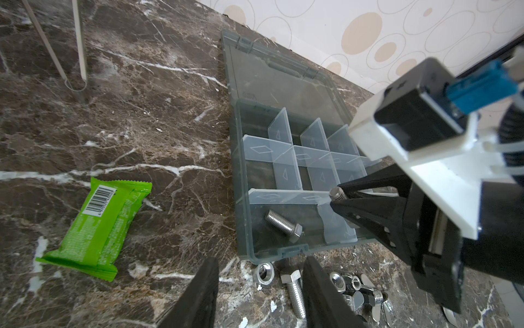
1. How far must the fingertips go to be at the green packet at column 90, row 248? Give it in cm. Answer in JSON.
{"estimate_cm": 15.1}
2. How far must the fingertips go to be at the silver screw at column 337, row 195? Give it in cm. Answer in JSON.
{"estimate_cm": 14.5}
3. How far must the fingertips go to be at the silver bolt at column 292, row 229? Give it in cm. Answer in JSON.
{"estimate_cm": 15.9}
